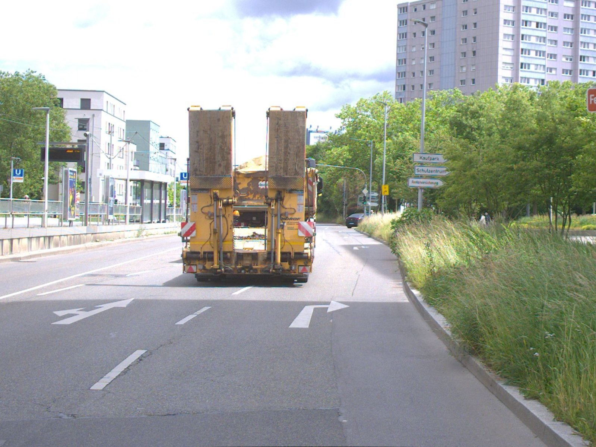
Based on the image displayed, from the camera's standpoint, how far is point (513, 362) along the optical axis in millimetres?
10592

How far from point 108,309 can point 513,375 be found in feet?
31.1

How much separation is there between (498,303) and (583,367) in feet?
11.2

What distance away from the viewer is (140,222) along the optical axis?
61027 millimetres

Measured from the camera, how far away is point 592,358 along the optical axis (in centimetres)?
918

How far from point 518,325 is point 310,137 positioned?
14.0 m

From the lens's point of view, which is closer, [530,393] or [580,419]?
[580,419]

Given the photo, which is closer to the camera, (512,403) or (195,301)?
(512,403)

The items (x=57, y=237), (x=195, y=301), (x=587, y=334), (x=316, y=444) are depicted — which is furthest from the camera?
(x=57, y=237)

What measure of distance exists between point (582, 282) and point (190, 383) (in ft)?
12.4

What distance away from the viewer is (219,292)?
2320cm

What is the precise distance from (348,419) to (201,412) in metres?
1.12

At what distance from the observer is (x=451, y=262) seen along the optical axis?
21.5 meters

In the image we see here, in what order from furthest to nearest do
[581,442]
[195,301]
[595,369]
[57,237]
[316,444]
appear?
1. [57,237]
2. [195,301]
3. [595,369]
4. [316,444]
5. [581,442]

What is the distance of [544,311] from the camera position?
10631mm

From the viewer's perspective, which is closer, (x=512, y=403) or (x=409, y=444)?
(x=409, y=444)

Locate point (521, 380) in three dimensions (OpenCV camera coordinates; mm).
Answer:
(1793, 1253, 10227)

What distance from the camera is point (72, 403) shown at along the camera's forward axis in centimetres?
1004

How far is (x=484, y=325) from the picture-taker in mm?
12171

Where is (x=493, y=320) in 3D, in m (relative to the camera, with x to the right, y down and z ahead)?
(1.85, 0.91, 12.09)

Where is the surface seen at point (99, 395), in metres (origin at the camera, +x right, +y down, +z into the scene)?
(-1.62, 1.40, 10.44)

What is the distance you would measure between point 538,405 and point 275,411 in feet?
6.49

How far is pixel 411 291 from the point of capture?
24294mm
